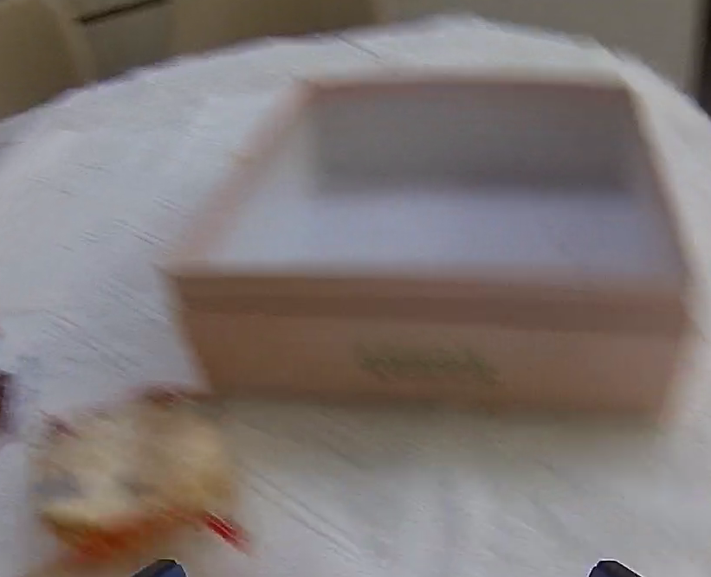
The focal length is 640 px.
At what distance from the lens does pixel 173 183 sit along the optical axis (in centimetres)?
46.5

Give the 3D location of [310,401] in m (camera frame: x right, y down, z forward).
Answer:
(-0.019, 0.048, 0.271)

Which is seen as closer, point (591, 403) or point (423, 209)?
point (591, 403)

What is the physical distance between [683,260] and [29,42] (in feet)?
4.802

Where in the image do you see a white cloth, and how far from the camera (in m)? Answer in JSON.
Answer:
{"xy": [462, 522], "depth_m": 0.220}

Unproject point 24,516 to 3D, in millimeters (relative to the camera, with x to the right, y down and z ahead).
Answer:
(-152, 96, 251)

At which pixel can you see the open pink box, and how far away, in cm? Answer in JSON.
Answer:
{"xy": [436, 349], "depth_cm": 23.6}

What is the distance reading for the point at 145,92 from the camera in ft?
2.162

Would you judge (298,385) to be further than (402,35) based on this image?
No

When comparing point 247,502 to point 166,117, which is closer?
point 247,502

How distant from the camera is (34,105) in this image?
1.319m

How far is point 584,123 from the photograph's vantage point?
0.360 m

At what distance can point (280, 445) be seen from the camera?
26.2 cm

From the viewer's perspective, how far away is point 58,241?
436 millimetres

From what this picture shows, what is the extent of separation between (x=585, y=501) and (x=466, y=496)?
4.6cm

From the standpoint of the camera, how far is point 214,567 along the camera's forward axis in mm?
221

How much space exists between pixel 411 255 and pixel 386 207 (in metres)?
0.052

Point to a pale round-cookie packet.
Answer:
(133, 471)

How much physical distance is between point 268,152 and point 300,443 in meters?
0.164

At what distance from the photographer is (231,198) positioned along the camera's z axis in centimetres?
30.4
